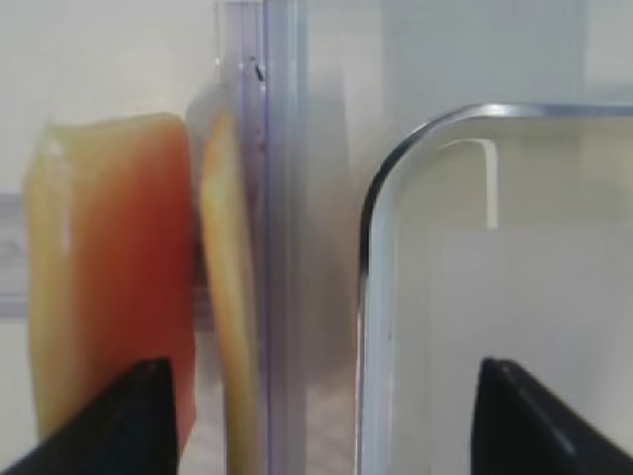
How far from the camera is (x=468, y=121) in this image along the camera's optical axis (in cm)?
18.5

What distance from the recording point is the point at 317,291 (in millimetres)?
198

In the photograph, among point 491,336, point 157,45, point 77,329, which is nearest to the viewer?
point 77,329

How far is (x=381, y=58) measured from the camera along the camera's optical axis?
0.182 m

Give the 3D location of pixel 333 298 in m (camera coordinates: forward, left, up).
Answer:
(0.198, -0.005, -0.017)

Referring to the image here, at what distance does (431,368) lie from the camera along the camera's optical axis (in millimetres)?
205

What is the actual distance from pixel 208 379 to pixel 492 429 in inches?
4.48

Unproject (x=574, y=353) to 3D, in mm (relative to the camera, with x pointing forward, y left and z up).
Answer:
(203, -73, -33)

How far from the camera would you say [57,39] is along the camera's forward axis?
0.182 metres

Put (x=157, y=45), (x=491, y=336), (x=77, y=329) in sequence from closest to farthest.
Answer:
(x=77, y=329) → (x=157, y=45) → (x=491, y=336)

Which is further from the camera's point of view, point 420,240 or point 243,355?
point 420,240

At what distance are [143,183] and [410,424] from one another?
0.116m

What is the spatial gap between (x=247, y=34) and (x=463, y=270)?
86 mm

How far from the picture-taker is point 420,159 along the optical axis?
189mm

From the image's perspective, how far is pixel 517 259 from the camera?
0.645 feet

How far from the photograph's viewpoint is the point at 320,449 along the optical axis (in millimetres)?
209

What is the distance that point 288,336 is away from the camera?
199mm

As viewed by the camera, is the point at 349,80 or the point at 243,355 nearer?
the point at 243,355

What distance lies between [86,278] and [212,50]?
0.315 feet

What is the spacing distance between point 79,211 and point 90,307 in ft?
0.049

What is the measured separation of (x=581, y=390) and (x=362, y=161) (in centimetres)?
9.2

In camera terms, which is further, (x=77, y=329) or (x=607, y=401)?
(x=607, y=401)

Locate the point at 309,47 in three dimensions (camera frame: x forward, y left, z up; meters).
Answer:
(0.182, 0.002, 0.049)
